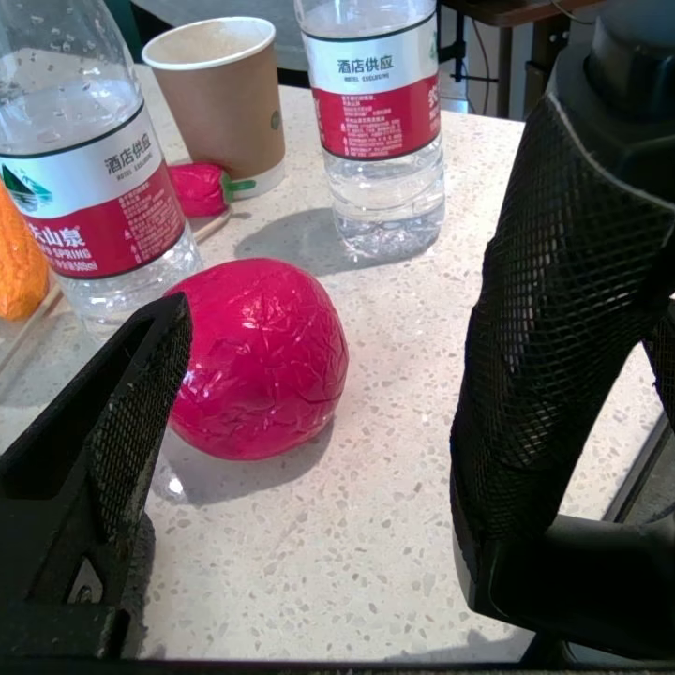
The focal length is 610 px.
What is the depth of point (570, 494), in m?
0.23
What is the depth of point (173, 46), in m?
0.37
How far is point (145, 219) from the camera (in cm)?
25.1
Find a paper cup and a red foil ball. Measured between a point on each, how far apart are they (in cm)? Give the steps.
Paper cup: at (222, 89), depth ≈ 35.2 cm
Red foil ball: at (260, 357), depth ≈ 21.2 cm
Gap across the image ≈ 16.0 cm
Depth gap = 35.2 − 21.2 = 14.0 cm
Total distance = √(gap across the image² + depth gap²) = √(16.0² + 14.0²) = 21.3 cm
